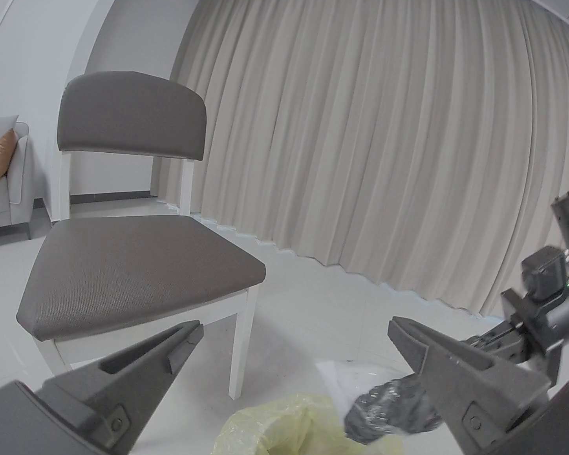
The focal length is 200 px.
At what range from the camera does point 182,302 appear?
245 millimetres

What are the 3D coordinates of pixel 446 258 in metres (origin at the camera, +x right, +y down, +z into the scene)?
(1.082, 0.214, 1.121)

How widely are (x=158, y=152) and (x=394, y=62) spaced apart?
62.58 inches

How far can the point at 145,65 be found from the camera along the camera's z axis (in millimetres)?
1577

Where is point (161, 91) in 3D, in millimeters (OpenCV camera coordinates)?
(-314, -343, 407)

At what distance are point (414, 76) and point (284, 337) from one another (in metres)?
1.771

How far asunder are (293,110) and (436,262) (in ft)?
5.051

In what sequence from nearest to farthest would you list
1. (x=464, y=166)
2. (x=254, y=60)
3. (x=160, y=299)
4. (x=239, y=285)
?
(x=160, y=299)
(x=239, y=285)
(x=464, y=166)
(x=254, y=60)

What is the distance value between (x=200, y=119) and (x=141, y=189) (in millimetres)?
2187

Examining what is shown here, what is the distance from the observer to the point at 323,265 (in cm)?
149.8

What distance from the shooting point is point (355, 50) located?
115.4 centimetres

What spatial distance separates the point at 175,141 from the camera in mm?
473

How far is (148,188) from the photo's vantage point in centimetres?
219.3

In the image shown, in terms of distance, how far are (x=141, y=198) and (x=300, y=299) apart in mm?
2251

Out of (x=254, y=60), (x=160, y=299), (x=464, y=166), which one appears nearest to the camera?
(x=160, y=299)

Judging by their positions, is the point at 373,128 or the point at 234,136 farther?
the point at 234,136

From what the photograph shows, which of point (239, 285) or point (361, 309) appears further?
point (361, 309)

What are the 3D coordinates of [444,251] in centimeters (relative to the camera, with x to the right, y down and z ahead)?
(106.7, 16.9, 113.2)

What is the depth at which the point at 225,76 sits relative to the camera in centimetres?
162.3

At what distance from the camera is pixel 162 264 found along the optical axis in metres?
0.296

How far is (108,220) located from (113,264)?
0.702 ft

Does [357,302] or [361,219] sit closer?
[357,302]

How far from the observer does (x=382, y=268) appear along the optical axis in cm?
129.8
